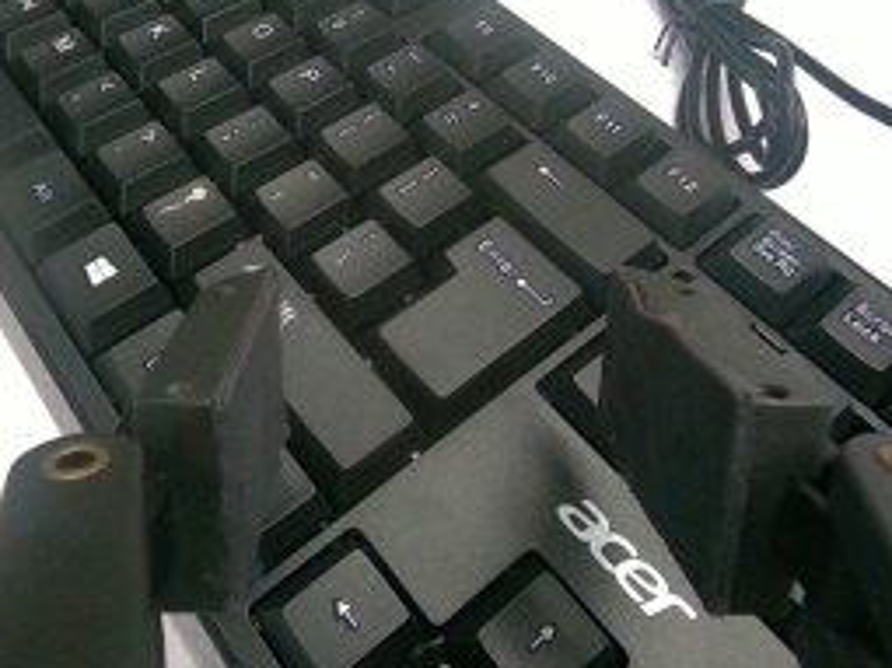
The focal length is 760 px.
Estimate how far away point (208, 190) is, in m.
0.145
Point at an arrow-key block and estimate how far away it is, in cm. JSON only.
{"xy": [337, 624], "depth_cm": 10.4}
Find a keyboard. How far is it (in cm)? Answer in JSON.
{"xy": [211, 89], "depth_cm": 15.9}
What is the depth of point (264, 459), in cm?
8.6
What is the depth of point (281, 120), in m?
0.160
